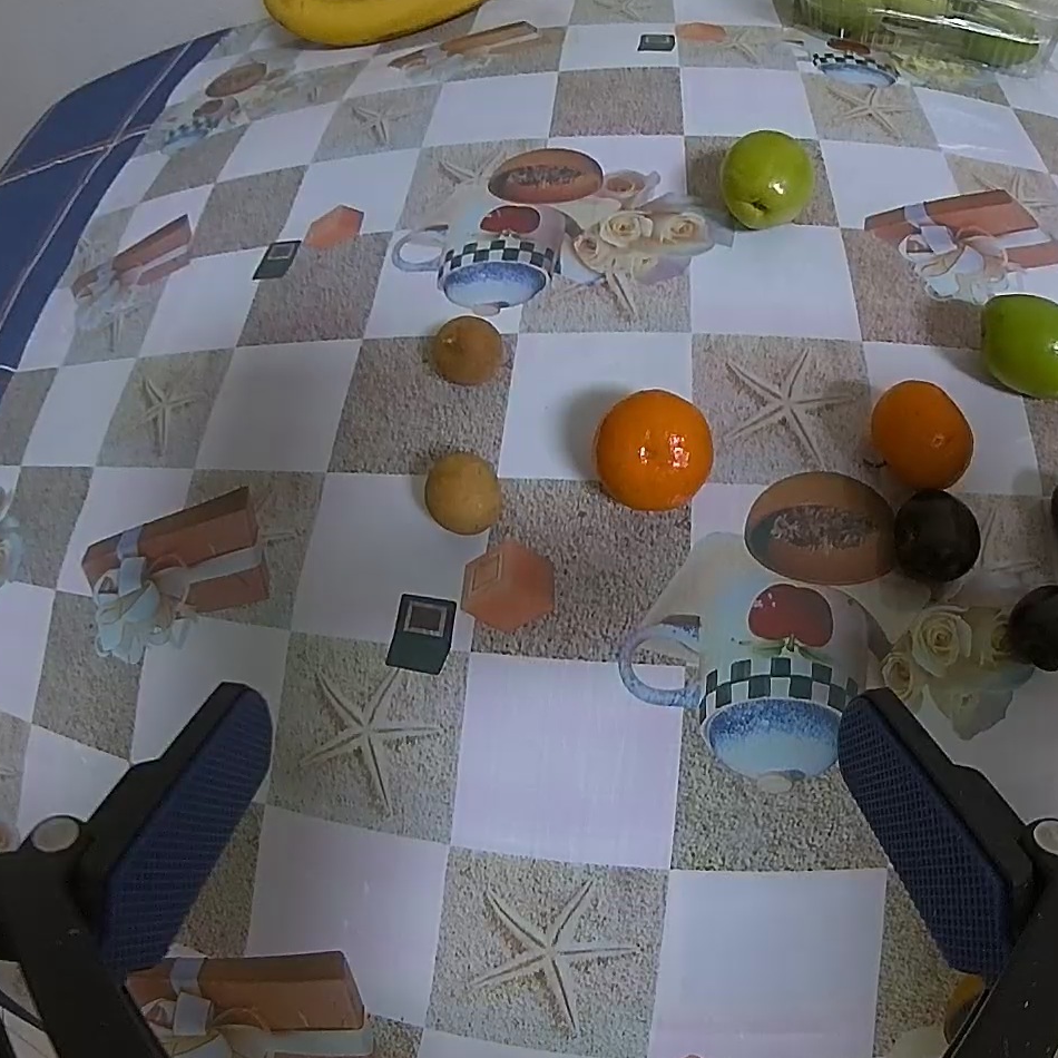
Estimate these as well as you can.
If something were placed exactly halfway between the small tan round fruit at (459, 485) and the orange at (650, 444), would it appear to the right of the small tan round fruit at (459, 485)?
yes
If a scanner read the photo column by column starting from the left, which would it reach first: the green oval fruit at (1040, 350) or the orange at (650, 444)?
the orange
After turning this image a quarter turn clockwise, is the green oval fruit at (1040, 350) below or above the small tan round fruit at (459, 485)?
below
